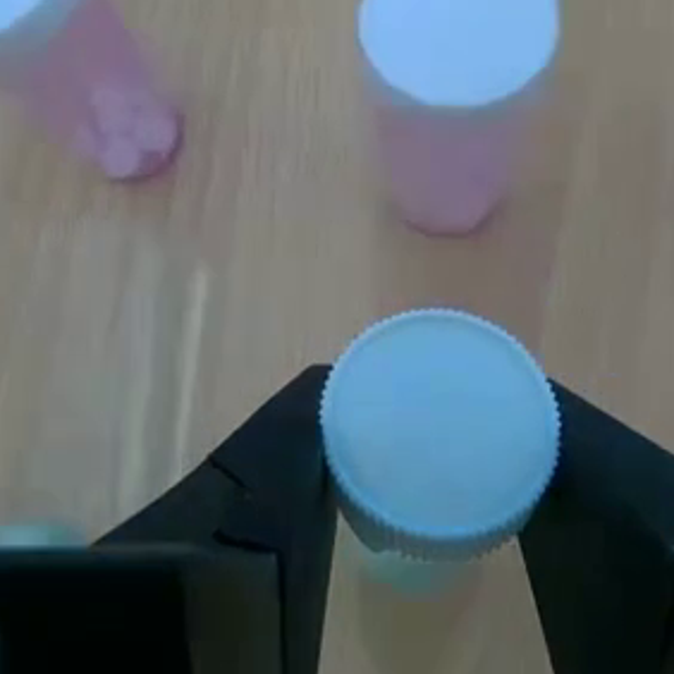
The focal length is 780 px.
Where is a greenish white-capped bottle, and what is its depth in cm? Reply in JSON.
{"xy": [440, 431], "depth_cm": 8.7}
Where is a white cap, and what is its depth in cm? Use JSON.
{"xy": [417, 543], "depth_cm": 8.5}
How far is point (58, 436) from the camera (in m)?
0.154
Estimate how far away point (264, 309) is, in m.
0.157
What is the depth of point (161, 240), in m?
0.163
